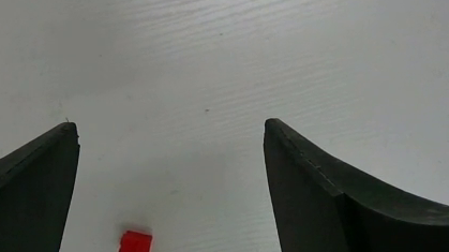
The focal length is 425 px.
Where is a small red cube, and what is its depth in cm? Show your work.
Position in the image: (135, 247)
Edge pixels: (120, 244), (149, 250)
Apparent size = sqrt((149 - 120)**2 + (250 - 244)**2) = 30 px
Real size ~ 2.0 cm
Distance = focal length * real size / apparent size = 425 * 2.0 / 30 = 28.3 cm
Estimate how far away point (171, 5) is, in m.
0.308
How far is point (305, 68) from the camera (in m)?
0.306
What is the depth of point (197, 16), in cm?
30.7
